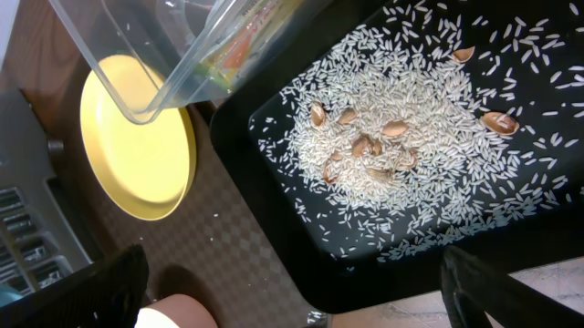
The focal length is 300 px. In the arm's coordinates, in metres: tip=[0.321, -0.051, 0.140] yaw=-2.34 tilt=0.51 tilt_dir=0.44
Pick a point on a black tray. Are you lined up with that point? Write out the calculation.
Black tray: pixel (536, 241)
Spot straight below the gripper: (380, 165)
Gap right in the image ~ 0.096 m
Gap up in the image ~ -0.033 m
Image right, in the arm's axes = (cos(yaw), sin(yaw)) = (cos(-2.34), sin(-2.34)) = (-0.696, -0.718)
Image up, in the arm's axes = (-sin(yaw), cos(yaw)) = (0.718, -0.696)
Move = gap right * image right + gap up * image up = 0.096 * (-0.696, -0.718) + (-0.033) * (0.718, -0.696) = (-0.091, -0.046) m
Goal = tip + move = (0.321, -0.051) + (-0.091, -0.046) = (0.230, -0.097) m
Length of the move = sqrt((-0.091)**2 + (-0.046)**2) = 0.102 m
Lined up (within 0.02 m)? 0.102 >= 0.02, so no
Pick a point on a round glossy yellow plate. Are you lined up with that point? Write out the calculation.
Round glossy yellow plate: pixel (142, 155)
Spot straight below the gripper: (380, 165)
Gap right in the image ~ -0.275 m
Gap up in the image ~ -0.025 m (measured parallel to the ground, though from here the point appears above the landing spot)
Image right, in the arm's axes = (cos(yaw), sin(yaw)) = (cos(-2.34), sin(-2.34)) = (-0.696, -0.718)
Image up, in the arm's axes = (-sin(yaw), cos(yaw)) = (0.718, -0.696)
Move = gap right * image right + gap up * image up = -0.275 * (-0.696, -0.718) + (-0.025) * (0.718, -0.696) = (0.173, 0.215) m
Goal = tip + move = (0.321, -0.051) + (0.173, 0.215) = (0.494, 0.164) m
Length of the move = sqrt(0.173**2 + 0.215**2) = 0.276 m
Lined up (within 0.02 m)? 0.276 >= 0.02, so no
